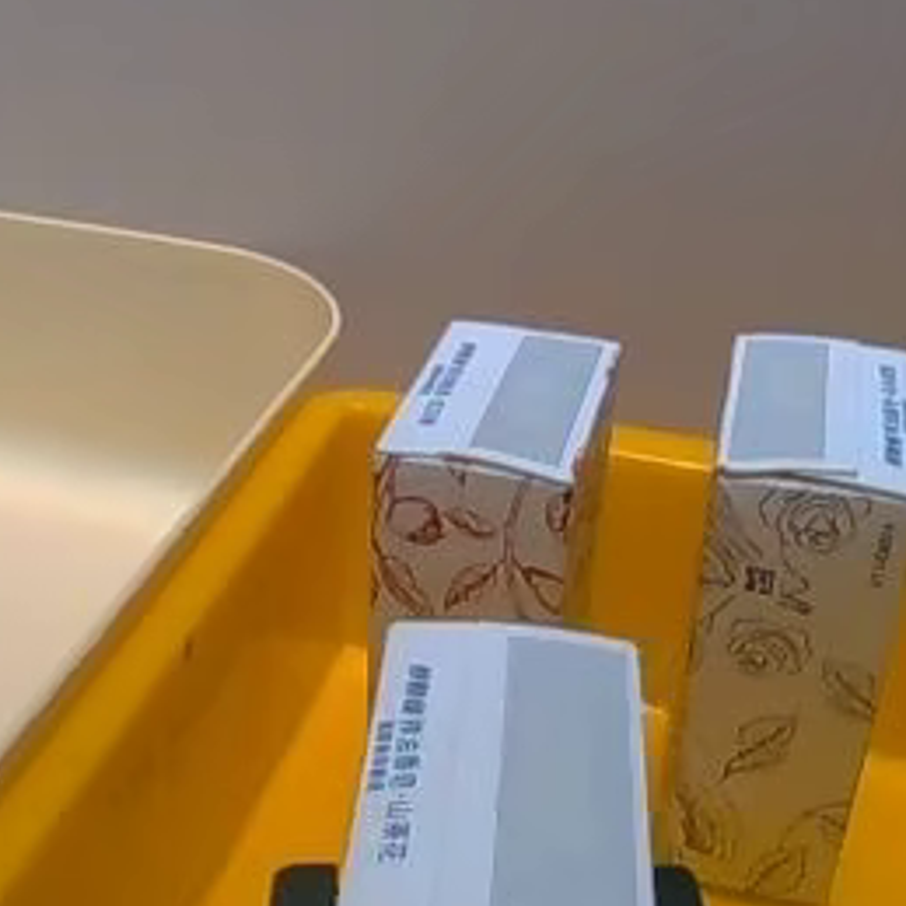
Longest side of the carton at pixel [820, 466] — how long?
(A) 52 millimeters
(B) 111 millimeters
(B) 111 millimeters
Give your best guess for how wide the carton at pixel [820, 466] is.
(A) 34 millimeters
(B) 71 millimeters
(A) 34 millimeters
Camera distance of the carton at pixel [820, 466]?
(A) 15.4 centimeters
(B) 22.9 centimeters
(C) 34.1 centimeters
(B) 22.9 centimeters
